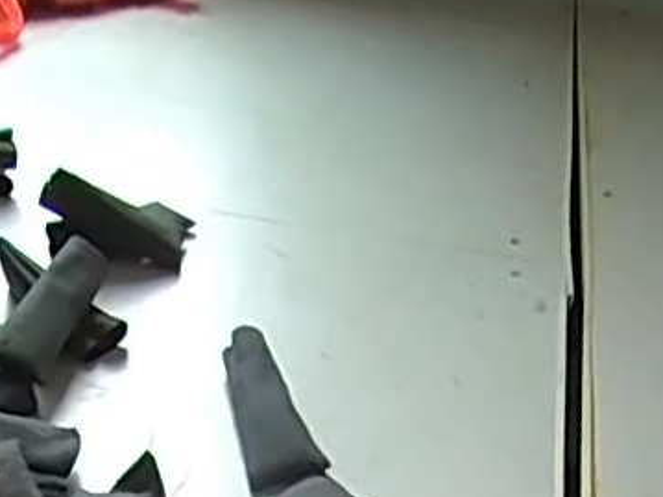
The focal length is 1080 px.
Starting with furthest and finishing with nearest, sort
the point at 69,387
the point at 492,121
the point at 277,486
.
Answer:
the point at 492,121
the point at 69,387
the point at 277,486

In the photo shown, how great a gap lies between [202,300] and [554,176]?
0.437 metres

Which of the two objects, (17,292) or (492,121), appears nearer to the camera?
(17,292)

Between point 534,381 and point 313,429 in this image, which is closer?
point 313,429

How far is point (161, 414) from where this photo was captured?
640 millimetres

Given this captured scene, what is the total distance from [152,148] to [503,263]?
379mm

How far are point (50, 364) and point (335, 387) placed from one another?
171mm

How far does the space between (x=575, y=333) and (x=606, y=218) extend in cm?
17.9

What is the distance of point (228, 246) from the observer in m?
0.773

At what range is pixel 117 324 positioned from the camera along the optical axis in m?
0.668

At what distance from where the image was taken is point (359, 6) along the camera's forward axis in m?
1.380

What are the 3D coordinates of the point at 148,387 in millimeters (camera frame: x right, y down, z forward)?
(-113, 86, 659)

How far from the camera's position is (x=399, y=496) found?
574mm

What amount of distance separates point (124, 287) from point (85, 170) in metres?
0.359

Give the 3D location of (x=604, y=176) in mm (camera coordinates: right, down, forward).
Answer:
(208, -55, 851)

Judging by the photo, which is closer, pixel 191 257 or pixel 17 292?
pixel 17 292

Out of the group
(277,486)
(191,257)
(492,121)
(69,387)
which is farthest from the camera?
(492,121)

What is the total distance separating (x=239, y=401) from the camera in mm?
609

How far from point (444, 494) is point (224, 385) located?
15.2cm

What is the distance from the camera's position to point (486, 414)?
0.640 meters

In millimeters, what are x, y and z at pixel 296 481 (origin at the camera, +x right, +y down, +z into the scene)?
(-19, 124, 576)

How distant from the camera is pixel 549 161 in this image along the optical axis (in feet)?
3.361

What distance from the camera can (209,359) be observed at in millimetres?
679
